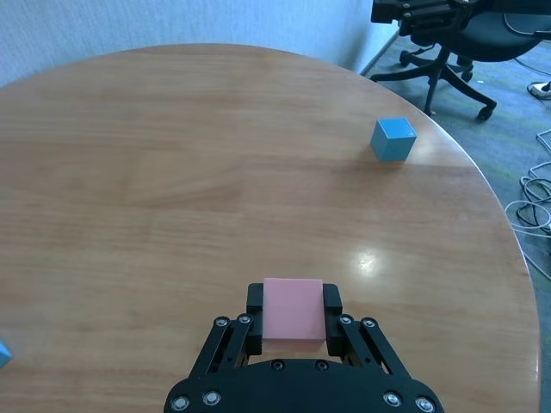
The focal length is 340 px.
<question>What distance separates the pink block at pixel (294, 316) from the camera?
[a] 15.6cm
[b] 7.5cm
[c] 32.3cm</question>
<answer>a</answer>
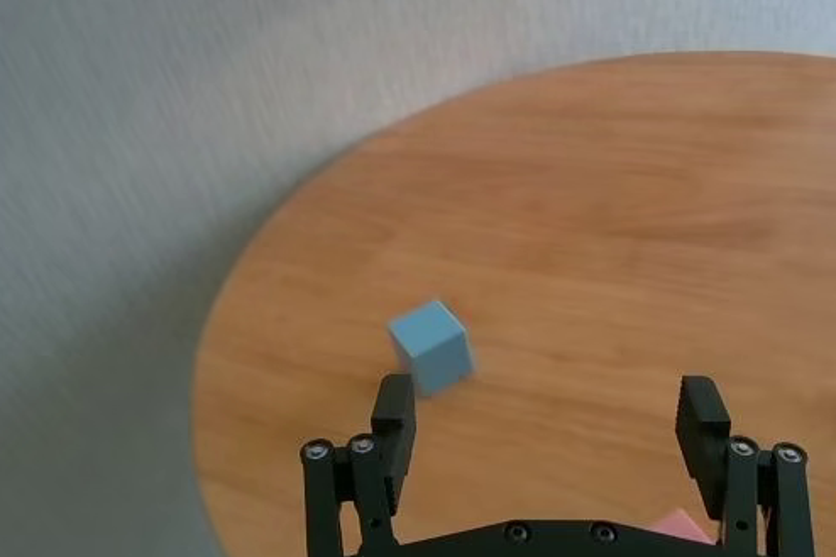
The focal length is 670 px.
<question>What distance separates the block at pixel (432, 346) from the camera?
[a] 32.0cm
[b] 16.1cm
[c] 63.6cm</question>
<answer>a</answer>
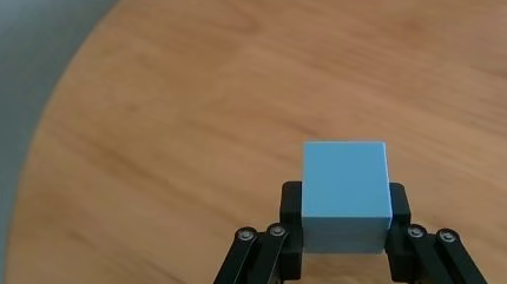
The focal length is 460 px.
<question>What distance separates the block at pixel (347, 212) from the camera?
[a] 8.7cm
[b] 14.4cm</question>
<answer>b</answer>
